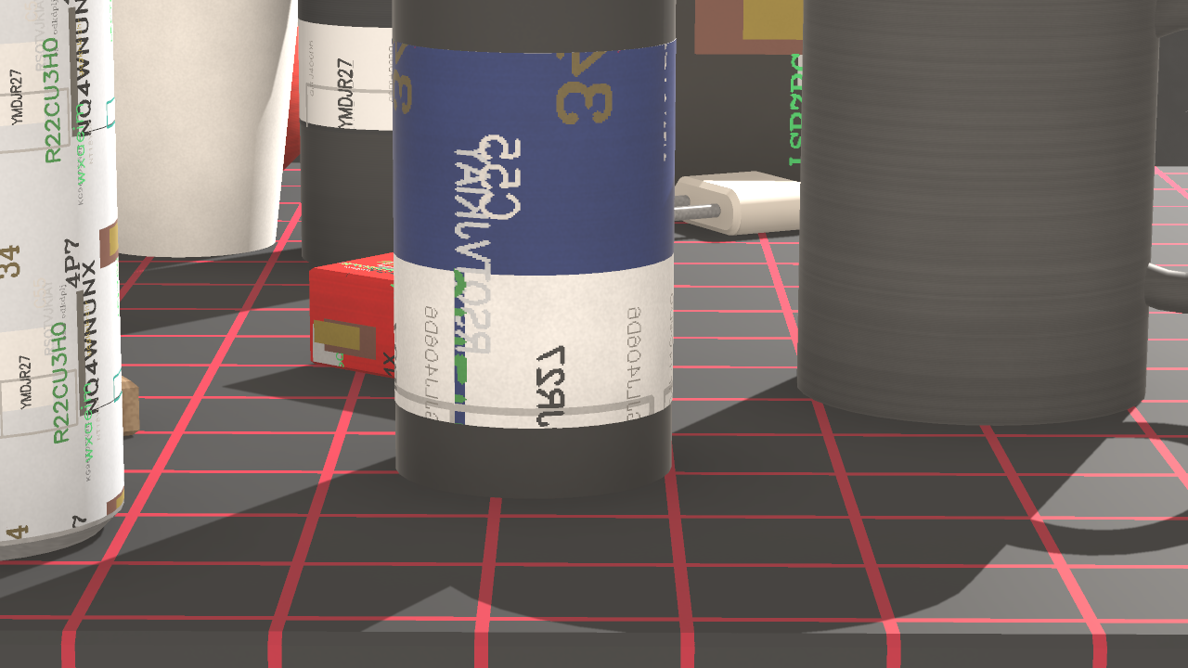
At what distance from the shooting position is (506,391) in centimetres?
65.8

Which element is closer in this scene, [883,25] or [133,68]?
[883,25]

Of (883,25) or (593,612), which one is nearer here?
(593,612)

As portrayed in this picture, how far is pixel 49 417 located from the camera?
610 millimetres

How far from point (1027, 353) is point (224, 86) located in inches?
11.81

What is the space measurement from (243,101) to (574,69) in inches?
12.08

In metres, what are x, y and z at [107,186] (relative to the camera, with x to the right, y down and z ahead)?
(-0.095, -0.029, 0.619)

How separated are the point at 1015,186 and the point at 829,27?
5.8 centimetres

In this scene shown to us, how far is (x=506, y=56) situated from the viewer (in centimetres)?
64.5

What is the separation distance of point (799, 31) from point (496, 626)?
0.489 meters

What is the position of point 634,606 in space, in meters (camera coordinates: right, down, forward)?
(0.007, 0.050, 0.585)

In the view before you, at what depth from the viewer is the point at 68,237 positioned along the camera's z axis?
0.608m

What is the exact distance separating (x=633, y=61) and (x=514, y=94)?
2.6 centimetres

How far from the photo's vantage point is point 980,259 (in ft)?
2.373

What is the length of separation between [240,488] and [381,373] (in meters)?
0.114

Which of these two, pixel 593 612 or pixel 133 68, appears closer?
pixel 593 612

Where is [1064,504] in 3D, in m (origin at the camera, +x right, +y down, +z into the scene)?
(0.097, 0.035, 0.660)

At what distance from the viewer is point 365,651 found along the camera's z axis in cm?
56.7

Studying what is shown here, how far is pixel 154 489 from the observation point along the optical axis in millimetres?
669

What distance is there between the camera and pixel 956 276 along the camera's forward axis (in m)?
0.725

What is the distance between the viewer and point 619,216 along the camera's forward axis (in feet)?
2.155

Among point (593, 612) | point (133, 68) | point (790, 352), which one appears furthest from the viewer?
point (133, 68)

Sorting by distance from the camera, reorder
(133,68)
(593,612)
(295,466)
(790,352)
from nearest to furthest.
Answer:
(593,612) < (295,466) < (790,352) < (133,68)
